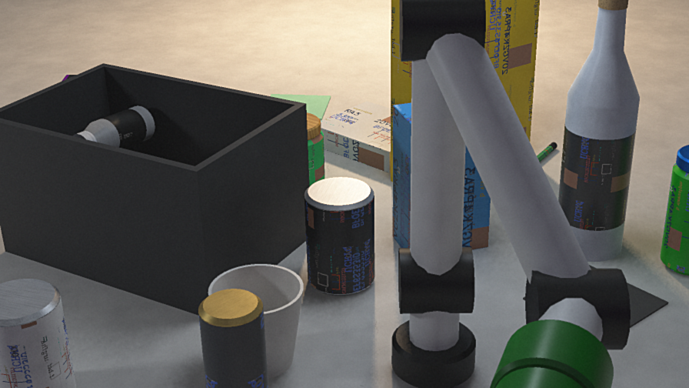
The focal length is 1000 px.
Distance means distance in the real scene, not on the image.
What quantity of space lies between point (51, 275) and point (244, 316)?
1.330ft

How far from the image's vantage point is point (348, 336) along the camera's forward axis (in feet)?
3.290

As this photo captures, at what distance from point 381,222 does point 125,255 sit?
0.321 metres

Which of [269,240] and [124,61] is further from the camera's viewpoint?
[124,61]

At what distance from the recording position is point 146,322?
1032mm

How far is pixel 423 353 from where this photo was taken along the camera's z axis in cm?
91.6

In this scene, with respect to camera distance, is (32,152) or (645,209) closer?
(32,152)

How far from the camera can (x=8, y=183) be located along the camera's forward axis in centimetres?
111.6

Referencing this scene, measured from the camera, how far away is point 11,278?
111.7 centimetres

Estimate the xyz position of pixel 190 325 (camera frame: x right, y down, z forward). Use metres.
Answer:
(-0.159, 0.135, 1.026)

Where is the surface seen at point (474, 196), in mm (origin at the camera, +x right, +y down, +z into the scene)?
(147, 3, 1122)

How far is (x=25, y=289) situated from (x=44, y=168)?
22.1 cm

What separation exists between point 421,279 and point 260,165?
0.258 meters

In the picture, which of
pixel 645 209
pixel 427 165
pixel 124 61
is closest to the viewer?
pixel 427 165

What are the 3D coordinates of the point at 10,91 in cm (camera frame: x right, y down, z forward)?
(-55.3, -16.9, 164.8)

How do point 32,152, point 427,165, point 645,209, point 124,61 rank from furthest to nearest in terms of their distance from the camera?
1. point 124,61
2. point 645,209
3. point 32,152
4. point 427,165

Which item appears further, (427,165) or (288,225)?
(288,225)

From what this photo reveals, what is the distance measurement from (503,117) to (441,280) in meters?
0.183

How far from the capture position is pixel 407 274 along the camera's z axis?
34.79 inches

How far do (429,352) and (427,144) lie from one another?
0.205 metres

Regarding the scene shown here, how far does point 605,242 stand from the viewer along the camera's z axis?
111.5cm

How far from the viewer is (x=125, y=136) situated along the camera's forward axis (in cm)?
116.5

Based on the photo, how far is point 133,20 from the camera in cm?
200.0
